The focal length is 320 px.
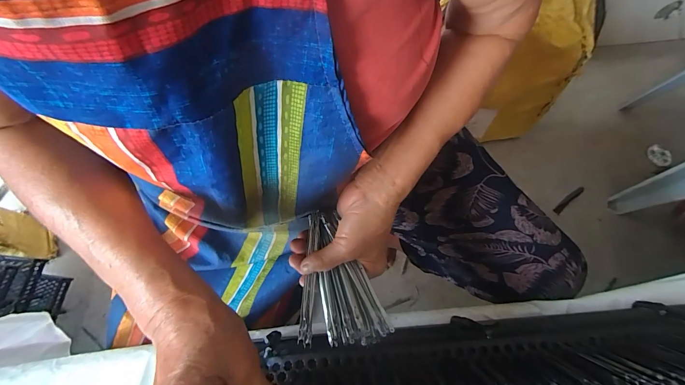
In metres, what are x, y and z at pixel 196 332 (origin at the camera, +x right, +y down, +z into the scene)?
(-0.094, 0.090, 0.203)

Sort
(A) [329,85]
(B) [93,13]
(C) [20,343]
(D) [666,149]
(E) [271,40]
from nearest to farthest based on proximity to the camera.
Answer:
(B) [93,13]
(E) [271,40]
(A) [329,85]
(C) [20,343]
(D) [666,149]

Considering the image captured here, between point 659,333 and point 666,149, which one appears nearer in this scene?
point 659,333

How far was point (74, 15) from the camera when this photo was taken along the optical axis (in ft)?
0.360

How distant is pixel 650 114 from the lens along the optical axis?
1.056 meters

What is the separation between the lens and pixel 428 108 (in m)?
0.303

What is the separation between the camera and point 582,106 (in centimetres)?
113.1

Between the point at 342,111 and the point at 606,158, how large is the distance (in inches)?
48.30

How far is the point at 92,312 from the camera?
92.1 cm

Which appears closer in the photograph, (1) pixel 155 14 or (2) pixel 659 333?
(1) pixel 155 14

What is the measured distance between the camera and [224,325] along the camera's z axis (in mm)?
209

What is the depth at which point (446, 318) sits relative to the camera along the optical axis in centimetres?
39.5

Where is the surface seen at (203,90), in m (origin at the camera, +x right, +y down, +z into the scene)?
(-0.070, -0.052, 0.160)

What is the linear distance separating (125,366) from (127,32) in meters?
0.416

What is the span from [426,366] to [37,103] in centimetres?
33.6

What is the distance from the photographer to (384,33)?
0.198 metres

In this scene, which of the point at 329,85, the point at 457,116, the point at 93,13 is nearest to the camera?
the point at 93,13

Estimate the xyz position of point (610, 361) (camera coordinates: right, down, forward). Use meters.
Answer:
(0.232, 0.146, 0.273)

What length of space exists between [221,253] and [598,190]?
116.1 cm

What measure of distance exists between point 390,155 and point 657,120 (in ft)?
4.140

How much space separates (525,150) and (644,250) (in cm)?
45.9

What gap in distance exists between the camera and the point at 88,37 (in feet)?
0.379

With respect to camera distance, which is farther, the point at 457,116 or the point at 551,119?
the point at 551,119
